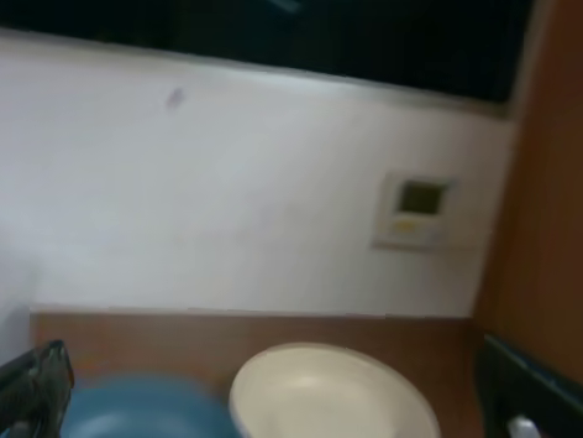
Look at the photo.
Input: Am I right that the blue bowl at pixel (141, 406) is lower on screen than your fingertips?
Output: yes
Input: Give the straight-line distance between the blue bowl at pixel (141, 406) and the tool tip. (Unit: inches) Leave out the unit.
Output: 13.9
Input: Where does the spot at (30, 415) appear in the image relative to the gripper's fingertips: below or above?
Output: below
